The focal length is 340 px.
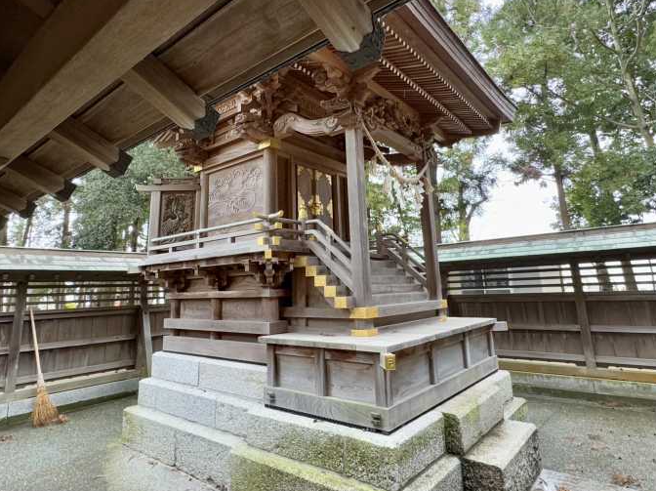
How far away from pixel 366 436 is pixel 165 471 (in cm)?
308

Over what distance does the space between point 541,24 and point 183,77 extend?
49.6 feet

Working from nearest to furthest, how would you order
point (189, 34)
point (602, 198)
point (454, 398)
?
point (189, 34)
point (454, 398)
point (602, 198)

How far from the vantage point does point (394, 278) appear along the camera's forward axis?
5.93 m

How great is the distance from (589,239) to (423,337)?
17.7 ft

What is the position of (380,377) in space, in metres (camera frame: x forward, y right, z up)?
(3.17, 0.48, -1.22)

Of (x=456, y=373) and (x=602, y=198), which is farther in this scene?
(x=602, y=198)

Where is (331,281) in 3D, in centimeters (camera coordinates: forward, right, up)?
(442, 4, -47)

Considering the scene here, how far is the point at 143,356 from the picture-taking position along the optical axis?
7907 millimetres

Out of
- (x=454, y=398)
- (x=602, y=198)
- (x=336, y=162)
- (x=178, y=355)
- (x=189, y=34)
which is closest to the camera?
(x=189, y=34)

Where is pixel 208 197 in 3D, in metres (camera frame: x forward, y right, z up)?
(6.23, -2.16, 0.86)

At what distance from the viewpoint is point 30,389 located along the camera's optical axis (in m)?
6.42

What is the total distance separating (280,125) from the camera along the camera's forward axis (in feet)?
17.4

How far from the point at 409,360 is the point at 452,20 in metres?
14.2

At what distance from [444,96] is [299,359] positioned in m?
4.35

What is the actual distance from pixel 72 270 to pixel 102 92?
22.5 ft

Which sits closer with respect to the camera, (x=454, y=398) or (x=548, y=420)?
(x=454, y=398)

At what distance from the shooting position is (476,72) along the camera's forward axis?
16.4ft

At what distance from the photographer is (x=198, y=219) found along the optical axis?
633cm

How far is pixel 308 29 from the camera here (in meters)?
1.08

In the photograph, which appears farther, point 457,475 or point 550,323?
point 550,323

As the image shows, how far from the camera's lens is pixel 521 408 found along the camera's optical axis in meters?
4.79

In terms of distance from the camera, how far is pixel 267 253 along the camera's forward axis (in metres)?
4.35
